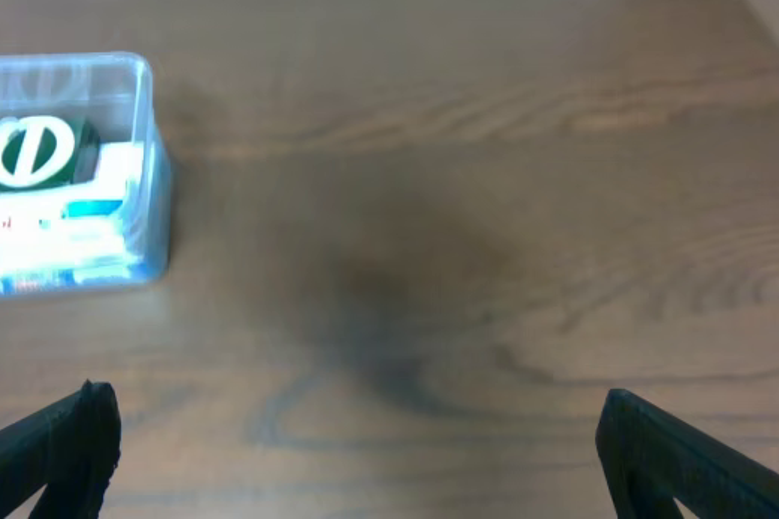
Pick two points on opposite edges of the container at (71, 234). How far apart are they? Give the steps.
True span: about 15.8 cm
Edge pixels: (21, 56), (29, 292)
Span in the image = sqrt((29 - 21)^2 + (292 - 56)^2) = 236 px
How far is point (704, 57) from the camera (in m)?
0.491
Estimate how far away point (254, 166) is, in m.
0.398
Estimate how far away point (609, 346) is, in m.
0.346
